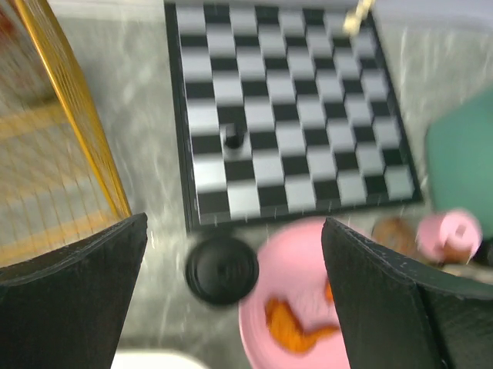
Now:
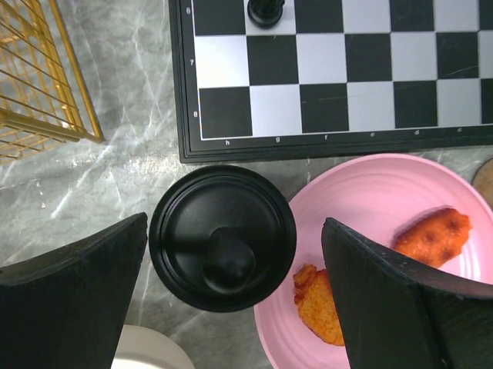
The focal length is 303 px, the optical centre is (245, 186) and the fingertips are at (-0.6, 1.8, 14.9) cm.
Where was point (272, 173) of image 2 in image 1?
[245, 238]
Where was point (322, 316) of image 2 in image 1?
[284, 332]
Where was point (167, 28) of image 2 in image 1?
[175, 157]
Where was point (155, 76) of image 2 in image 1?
[168, 184]
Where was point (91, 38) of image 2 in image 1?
[128, 163]
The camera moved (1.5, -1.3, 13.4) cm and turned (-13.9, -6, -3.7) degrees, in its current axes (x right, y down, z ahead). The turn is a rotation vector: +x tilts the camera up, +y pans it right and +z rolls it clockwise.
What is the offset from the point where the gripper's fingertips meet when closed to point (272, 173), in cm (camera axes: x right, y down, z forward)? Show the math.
Same point in image 1: (245, 238)
Lens distortion: small
Corrected for the turn = (245, 238) rotated by (13.9, 6, 3.7) degrees = (276, 165)
Disparity in y = 165 - 173 = -8 px, too small to triangulate
Depth: about 23.4 cm
Right of the camera = (x - centre x) * depth / focal length = (272 - 245) * 23.4 / 303 = 2.1 cm
Down from the camera = (y - centre y) * depth / focal length = (173 - 186) * 23.4 / 303 = -1.0 cm
Offset = (right, down, depth) - fingertips = (2.1, -1.0, 23.4) - (-0.6, 1.8, 14.9) = (2.7, -2.8, 8.5) cm
Between the fingers? no
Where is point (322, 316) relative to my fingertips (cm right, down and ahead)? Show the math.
Same point in image 1: (284, 332)
Lens distortion: small
Corrected for the turn = (284, 332) rotated by (13.9, 6, 3.7) degrees = (306, 254)
Disparity in y = 254 - 316 = -62 px
Pixels from centre = 254 - 186 = 68 px
Depth = (focal length * move down - pixels from centre * move ahead) / disparity = (303 * (-1.3) - 68 * 13.4) / (-62) = (-393.9 - 911.2) / (-62) = -1305.1 / (-62) = 21.0 cm
Right of the camera = (x - centre x) * depth / focal length = (322 - 245) * 21.0 / 303 = 5.3 cm
Down from the camera = (y - centre y) * depth / focal length = (316 - 186) * 21.0 / 303 = 9.0 cm
Offset = (right, down, depth) - fingertips = (5.3, 9.0, 21.0) - (-0.6, 1.8, 14.9) = (5.9, 7.2, 6.1) cm
Between the fingers? no
